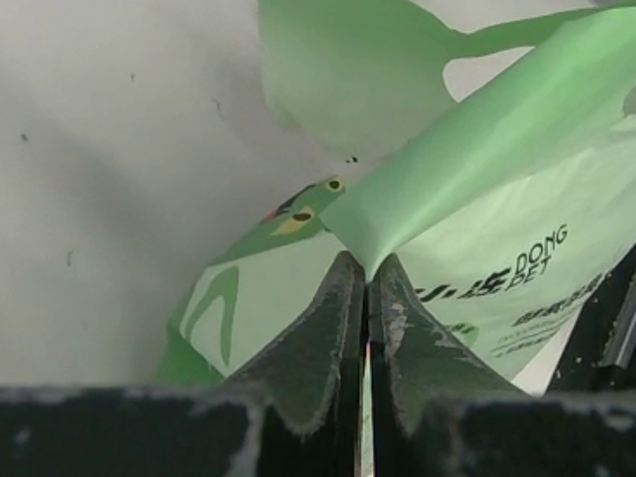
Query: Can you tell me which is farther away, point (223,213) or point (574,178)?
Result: Point (223,213).
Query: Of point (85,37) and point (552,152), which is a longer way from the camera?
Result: Point (85,37).
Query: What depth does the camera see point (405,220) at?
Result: 14 cm.
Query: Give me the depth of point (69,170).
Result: 41 cm.
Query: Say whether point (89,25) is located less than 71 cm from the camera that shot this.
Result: Yes.
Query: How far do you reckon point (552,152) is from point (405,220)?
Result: 6 cm.
